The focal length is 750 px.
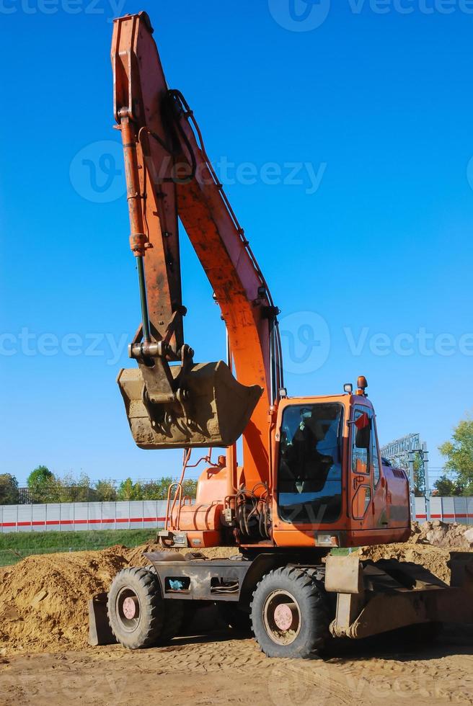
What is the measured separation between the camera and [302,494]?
9.56m

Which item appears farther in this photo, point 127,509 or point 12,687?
point 127,509

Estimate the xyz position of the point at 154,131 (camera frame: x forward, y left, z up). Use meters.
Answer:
(9.43, 1.03, 2.80)

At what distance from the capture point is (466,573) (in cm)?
1045

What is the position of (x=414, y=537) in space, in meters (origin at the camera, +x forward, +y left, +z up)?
(20.38, -4.87, -5.05)

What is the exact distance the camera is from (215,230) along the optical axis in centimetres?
1045

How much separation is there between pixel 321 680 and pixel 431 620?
2610 millimetres

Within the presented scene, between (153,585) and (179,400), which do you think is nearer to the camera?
(179,400)

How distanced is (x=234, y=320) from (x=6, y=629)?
6834 millimetres

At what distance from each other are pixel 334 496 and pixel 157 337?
9.85ft

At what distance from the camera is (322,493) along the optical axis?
941 centimetres

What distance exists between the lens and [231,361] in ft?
36.5

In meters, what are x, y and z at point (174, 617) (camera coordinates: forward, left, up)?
(10.76, 0.89, -3.81)

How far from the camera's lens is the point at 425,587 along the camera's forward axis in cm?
981

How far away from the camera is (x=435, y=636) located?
34.2 ft

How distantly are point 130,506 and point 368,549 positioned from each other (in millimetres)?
25821

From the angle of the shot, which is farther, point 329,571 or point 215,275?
point 215,275

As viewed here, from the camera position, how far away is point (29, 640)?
12.0 m

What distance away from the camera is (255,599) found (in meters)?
9.34

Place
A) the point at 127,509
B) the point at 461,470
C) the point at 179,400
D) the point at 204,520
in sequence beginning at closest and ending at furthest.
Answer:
1. the point at 179,400
2. the point at 204,520
3. the point at 127,509
4. the point at 461,470

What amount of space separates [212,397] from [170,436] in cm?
71

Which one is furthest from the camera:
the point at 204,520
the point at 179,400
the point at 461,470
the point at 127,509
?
the point at 461,470

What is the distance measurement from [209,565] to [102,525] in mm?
29824
